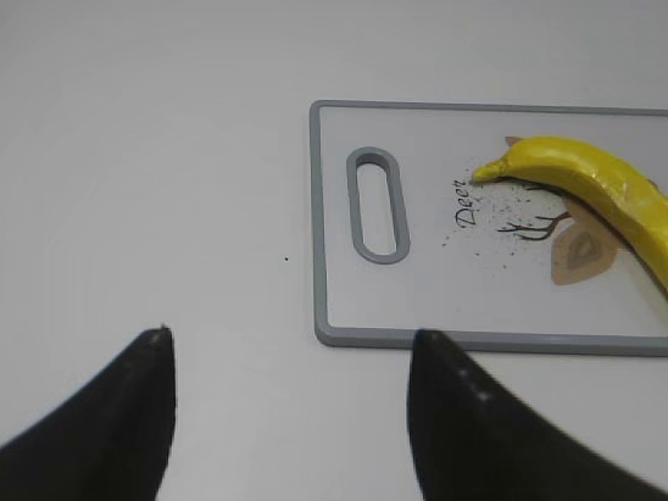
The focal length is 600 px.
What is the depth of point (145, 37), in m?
0.57
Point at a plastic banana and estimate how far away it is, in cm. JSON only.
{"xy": [572, 166], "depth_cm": 43.2}
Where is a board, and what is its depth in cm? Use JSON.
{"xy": [506, 265], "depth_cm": 40.9}
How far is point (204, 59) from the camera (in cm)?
55.3
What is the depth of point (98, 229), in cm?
42.3
